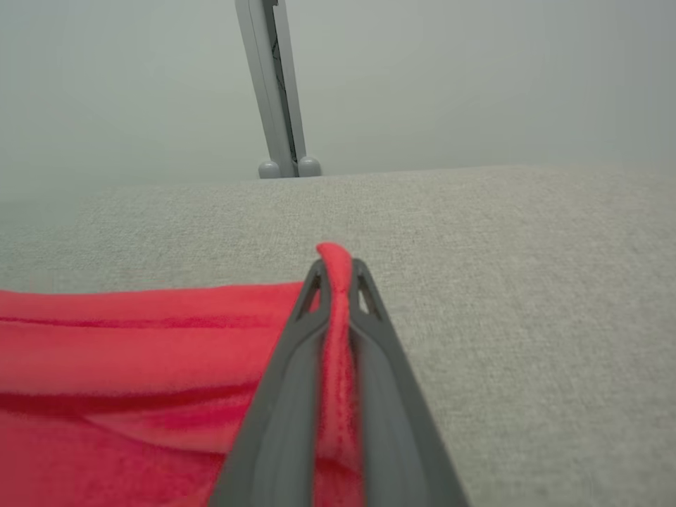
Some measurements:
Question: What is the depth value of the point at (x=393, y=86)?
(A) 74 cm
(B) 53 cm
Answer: B

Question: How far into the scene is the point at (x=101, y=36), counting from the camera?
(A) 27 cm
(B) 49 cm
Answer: B

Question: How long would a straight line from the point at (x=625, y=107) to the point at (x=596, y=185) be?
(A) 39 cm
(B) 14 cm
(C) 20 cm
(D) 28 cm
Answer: A

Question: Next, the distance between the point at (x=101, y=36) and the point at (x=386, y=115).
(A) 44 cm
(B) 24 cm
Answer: A

